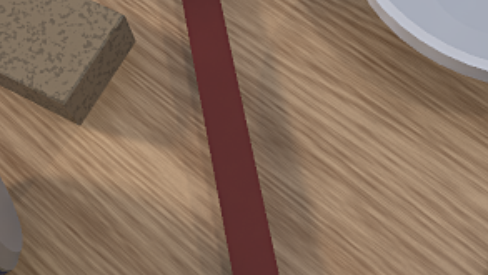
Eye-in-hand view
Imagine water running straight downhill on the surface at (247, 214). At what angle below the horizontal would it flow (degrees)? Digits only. 0
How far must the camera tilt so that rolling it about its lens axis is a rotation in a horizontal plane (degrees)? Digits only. 20
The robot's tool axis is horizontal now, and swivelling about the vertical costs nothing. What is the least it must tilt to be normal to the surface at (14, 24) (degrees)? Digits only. 90
